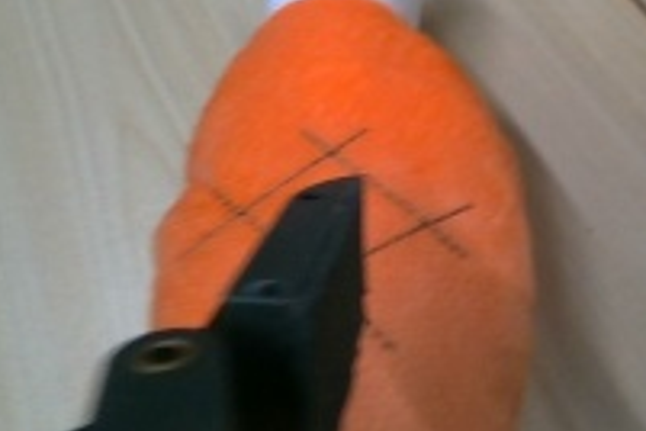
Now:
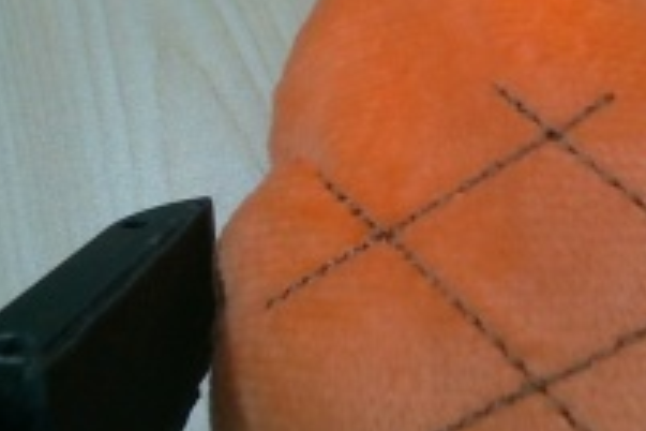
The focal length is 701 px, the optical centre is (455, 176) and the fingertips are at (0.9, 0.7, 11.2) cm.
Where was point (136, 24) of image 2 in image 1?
[103, 115]
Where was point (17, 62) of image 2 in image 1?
[18, 148]
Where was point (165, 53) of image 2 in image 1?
[124, 133]
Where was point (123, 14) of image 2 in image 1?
[94, 108]
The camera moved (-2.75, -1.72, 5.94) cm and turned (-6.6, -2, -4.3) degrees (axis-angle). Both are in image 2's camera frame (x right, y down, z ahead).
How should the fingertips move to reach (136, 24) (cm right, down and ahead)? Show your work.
In image 1: (103, 115)
Lens distortion: small
Without the rotation = (103, 115) rotated by (6.6, 2, 4.3) degrees = (135, 9)
Disparity in y = 9 - 24 = -15 px
Pixels from centre = 9 - 176 = -167 px
Depth = (focal length × move down - pixels from centre × move ahead) / disparity = (701 × (-1.72) - (-167) × 5.94) / (-15) = (-1205.72 - (-991.98)) / (-15) = -213.74 / (-15) = 14.2 cm
Right of the camera = (x - centre x) × depth / focal length = (136 - 455) × 14.2 / 701 = -6.5 cm
Down from the camera = (y - centre y) × depth / focal length = (24 - 176) × 14.2 / 701 = -3.1 cm
Offset = (right, down, depth) - fingertips = (-6.5, -3.1, 14.2) - (0.9, 0.7, 11.2) = (-7.4, -3.8, 3.0) cm
Is that point where the fingertips would close? no
